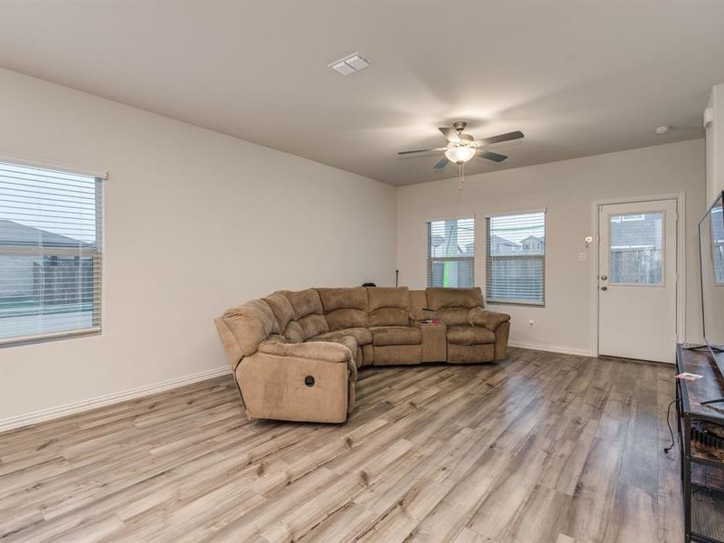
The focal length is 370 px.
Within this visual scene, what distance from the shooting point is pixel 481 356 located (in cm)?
467

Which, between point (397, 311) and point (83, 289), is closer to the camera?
point (83, 289)

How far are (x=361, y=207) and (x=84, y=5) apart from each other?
14.6 ft

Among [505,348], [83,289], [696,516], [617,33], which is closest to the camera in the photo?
[696,516]

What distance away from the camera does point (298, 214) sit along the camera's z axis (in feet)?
17.0

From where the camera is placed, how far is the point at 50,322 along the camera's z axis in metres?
3.11

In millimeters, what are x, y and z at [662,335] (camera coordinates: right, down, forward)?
(3783, 803, 4661)

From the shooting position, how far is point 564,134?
4233 millimetres

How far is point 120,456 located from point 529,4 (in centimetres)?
383

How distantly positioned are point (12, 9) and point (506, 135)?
11.6ft

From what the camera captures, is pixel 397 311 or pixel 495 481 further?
pixel 397 311

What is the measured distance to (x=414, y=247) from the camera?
22.7 feet

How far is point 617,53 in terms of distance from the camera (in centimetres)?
263

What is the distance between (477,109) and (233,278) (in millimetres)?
3232

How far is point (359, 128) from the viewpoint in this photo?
4090 millimetres

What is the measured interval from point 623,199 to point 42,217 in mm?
6383

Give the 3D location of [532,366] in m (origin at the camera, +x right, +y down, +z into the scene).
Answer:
(2.16, 1.20, 4.68)

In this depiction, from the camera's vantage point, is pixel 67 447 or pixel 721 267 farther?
pixel 67 447

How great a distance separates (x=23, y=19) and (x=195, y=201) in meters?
1.94

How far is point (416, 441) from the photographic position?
2.68 metres

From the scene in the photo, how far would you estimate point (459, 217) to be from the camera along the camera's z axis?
628 cm

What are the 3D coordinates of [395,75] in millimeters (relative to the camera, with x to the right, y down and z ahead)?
(262, -1562, 2944)

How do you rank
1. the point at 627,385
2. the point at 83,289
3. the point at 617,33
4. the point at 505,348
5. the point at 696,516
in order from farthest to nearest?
the point at 505,348, the point at 627,385, the point at 83,289, the point at 617,33, the point at 696,516
